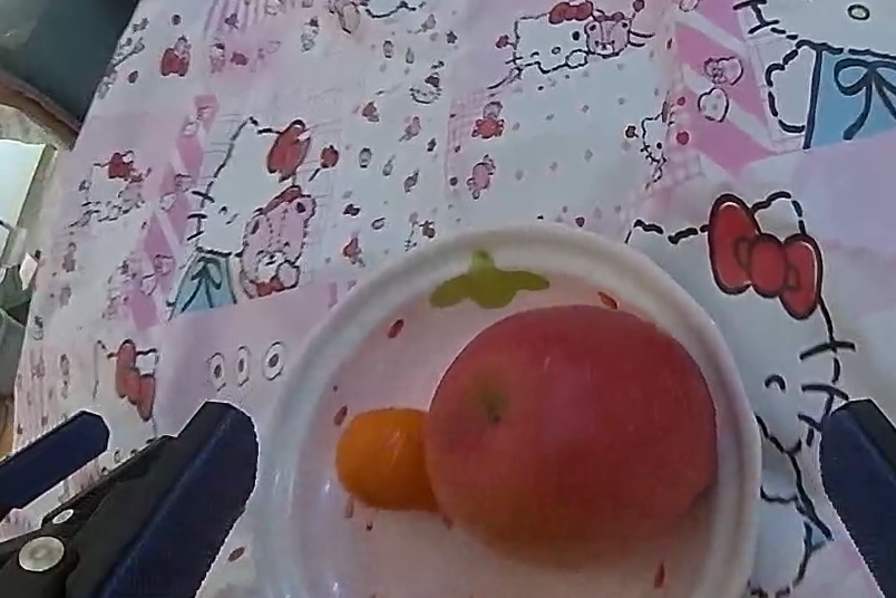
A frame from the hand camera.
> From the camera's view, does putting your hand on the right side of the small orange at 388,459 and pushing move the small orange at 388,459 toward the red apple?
no
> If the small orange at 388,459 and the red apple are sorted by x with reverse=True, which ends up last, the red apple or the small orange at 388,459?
the small orange
